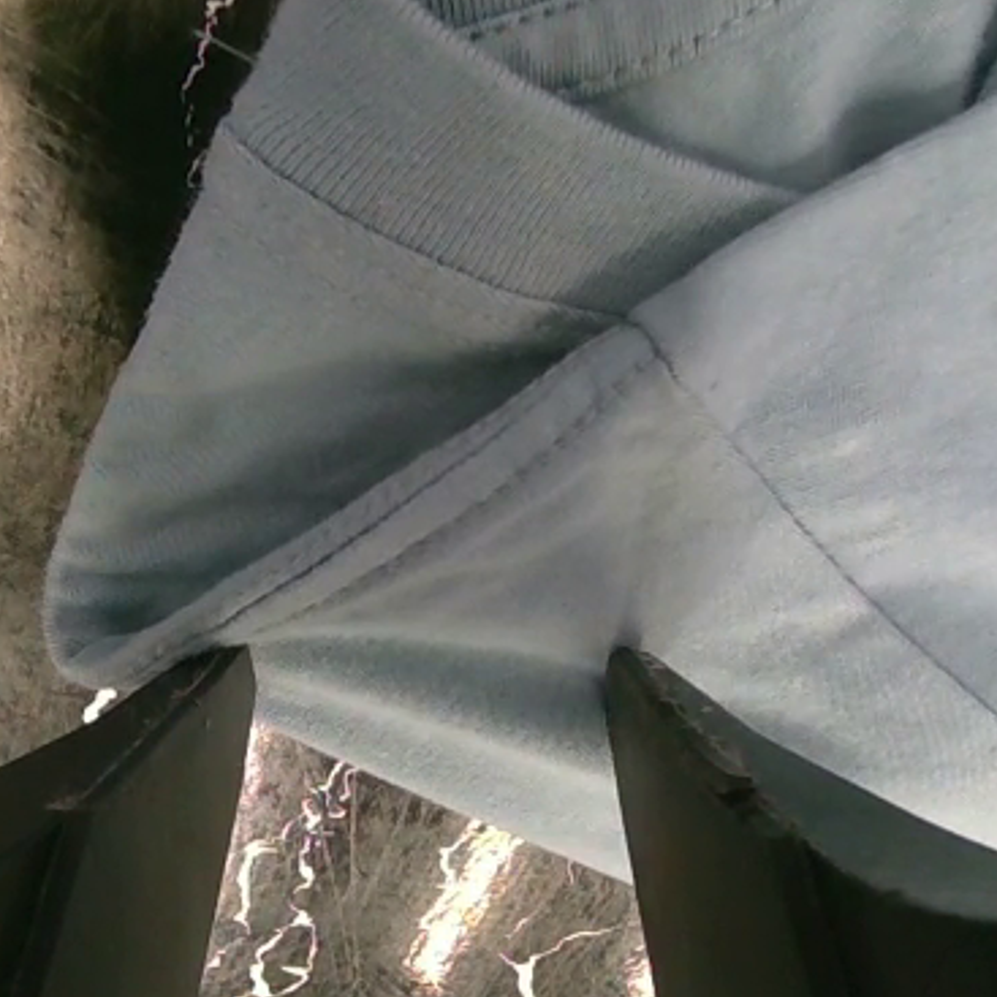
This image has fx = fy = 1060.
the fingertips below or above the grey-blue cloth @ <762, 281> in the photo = below
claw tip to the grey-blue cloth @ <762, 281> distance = 3 inches
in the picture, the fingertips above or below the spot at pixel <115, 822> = above
